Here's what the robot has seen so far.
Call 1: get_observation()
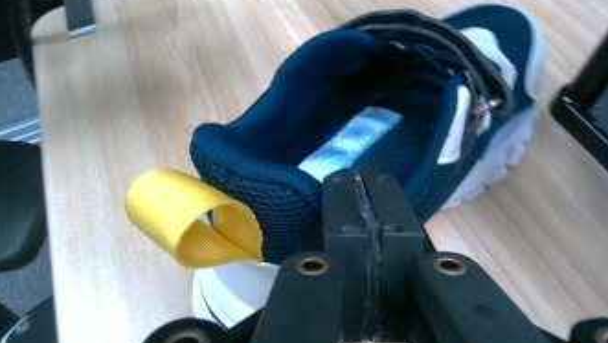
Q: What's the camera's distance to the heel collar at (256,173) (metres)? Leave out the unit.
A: 0.084
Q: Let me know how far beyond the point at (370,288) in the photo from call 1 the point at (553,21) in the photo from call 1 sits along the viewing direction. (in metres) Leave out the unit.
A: 0.193
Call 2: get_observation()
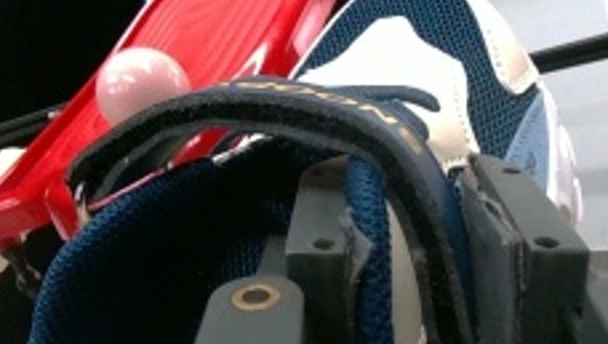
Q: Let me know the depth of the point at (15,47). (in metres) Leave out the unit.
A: 1.278
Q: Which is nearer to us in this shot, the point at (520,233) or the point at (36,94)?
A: point at (520,233)
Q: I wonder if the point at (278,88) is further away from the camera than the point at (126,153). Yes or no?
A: no
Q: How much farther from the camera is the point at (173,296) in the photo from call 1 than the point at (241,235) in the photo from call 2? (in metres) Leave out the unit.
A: 0.054
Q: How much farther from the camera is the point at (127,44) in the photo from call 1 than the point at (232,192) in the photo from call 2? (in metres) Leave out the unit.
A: 0.162
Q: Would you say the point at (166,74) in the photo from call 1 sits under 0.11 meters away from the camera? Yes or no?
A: no
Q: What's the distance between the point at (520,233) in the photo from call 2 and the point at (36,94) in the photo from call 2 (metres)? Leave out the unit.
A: 1.359
